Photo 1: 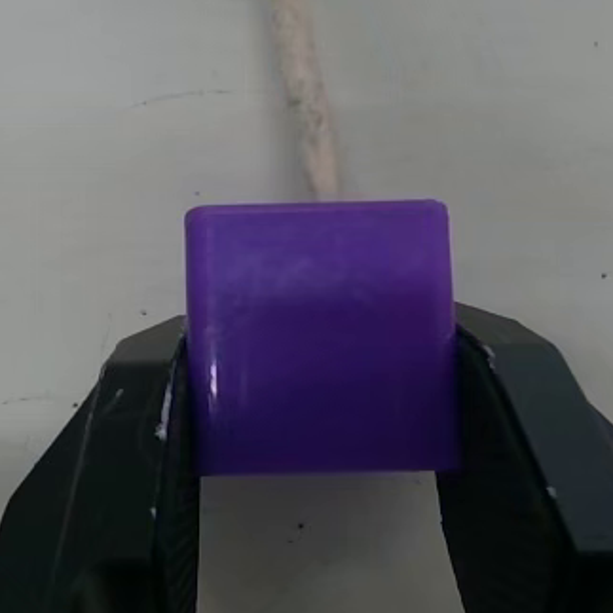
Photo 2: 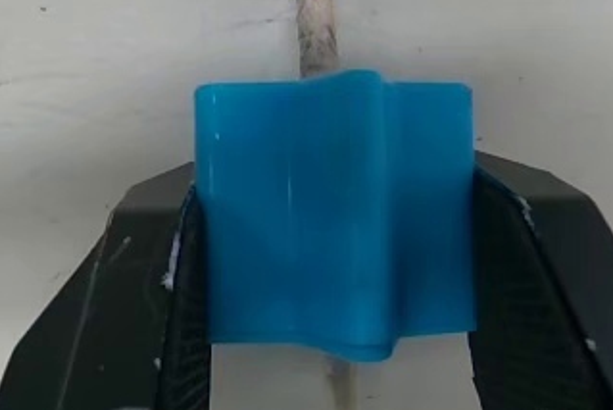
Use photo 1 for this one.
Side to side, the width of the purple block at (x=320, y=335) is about 29 millimeters.
